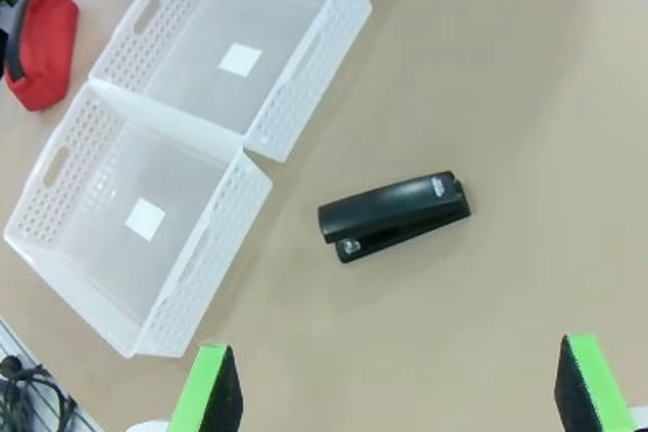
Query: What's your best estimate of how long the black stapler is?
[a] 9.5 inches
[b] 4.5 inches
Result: [b]
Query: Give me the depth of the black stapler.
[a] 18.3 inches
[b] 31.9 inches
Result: [a]
